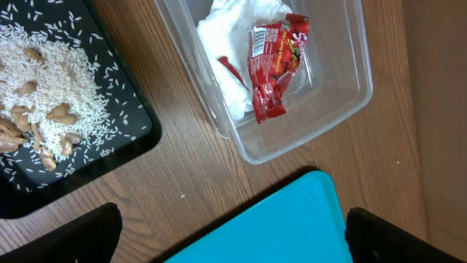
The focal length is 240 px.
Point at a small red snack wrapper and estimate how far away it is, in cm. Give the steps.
Position in the image: (278, 39)
Endpoints: (272, 116), (280, 22)
Span in pixels = √((280 − 272)² + (116 − 22)²) = 94 px
True span ≈ 11.2 cm
Distance = focal length × true span ÷ span in pixels = 240 × 11.2 ÷ 94 = 28.6 cm
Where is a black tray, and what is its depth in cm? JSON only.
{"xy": [47, 186], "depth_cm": 27.5}
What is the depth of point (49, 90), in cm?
24.5
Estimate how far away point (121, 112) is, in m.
0.285
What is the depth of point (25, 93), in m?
0.238
